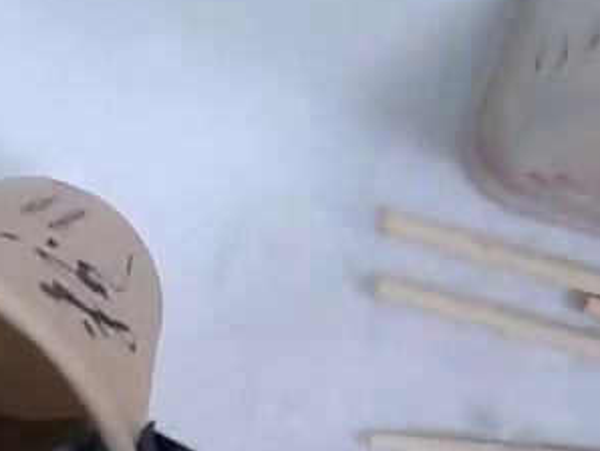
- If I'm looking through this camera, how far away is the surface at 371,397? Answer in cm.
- Roughly 21.3 cm.
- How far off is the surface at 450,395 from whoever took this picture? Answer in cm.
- Roughly 21.3 cm.
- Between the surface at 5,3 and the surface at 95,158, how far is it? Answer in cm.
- Roughly 4.1 cm.
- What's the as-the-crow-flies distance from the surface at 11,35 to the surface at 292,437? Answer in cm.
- Roughly 11.5 cm.
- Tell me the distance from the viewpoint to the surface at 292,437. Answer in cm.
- Roughly 21.3 cm.
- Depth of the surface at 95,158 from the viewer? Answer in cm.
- Roughly 21.1 cm.
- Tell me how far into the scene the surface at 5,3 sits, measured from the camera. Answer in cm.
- Roughly 20.9 cm.
